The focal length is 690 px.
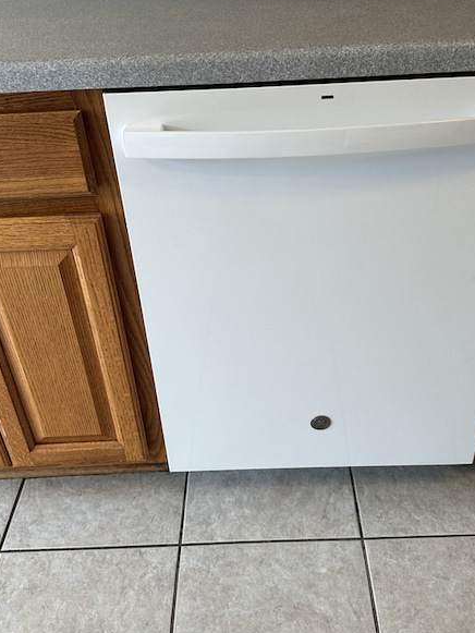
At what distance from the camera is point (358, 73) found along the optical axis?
942mm

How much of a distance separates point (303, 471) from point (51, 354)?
24.3 inches

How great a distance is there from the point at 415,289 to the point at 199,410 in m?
0.46

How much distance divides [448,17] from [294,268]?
1.45 feet

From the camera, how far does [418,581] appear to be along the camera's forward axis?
1278mm

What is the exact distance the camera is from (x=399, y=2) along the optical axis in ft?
3.66

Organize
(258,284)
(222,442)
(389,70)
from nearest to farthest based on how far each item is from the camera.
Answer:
1. (389,70)
2. (258,284)
3. (222,442)

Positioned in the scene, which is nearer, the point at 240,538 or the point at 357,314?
the point at 357,314

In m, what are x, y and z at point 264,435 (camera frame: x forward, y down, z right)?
(1.34, 0.23, 0.05)

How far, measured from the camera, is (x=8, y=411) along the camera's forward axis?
4.31ft

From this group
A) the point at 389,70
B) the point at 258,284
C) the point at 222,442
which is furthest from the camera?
the point at 222,442

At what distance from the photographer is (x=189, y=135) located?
0.95m

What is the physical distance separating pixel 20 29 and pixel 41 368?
57 cm

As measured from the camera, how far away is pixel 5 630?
1.26 m

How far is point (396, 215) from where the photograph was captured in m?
1.05

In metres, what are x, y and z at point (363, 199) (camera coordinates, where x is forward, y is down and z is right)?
(1.04, -0.18, 0.19)

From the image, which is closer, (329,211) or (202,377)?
(329,211)

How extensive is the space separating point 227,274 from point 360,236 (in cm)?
22

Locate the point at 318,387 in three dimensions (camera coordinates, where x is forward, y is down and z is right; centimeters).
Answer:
(126, 13, 15)

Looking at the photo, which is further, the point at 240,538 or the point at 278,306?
the point at 240,538

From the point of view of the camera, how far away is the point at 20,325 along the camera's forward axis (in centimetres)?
120

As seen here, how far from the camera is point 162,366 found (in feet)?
4.06

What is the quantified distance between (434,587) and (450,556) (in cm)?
8
